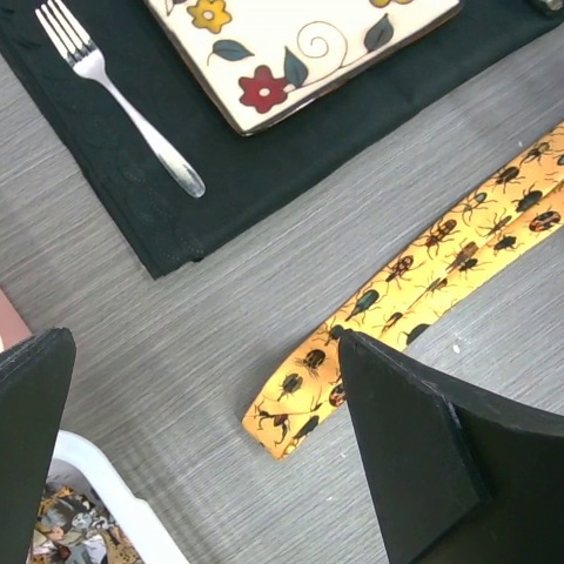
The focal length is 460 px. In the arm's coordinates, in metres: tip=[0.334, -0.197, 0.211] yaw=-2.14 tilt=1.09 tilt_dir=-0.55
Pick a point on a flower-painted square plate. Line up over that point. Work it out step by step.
Flower-painted square plate: at (266, 58)
Spot straight below the gripper: (216, 365)
Offset right in the image ≈ 0.040 m
Offset up in the image ≈ 0.234 m
Image right, in the arm's axes = (cos(yaw), sin(yaw)) = (cos(-2.14), sin(-2.14)) = (-0.539, -0.842)
Image up, in the arm's axes = (-sin(yaw), cos(yaw)) = (0.842, -0.539)
Move = offset right · image right + offset up · image up = 0.040 · (-0.539, -0.842) + 0.234 · (0.842, -0.539) = (0.175, -0.160) m
New position = tip + move = (0.334, -0.197) + (0.175, -0.160) = (0.509, -0.357) m
Length of the move = √(0.175² + (-0.160)²) = 0.237 m
Lined up to begin with (within 0.02 m)? 0.237 ≥ 0.02, so no
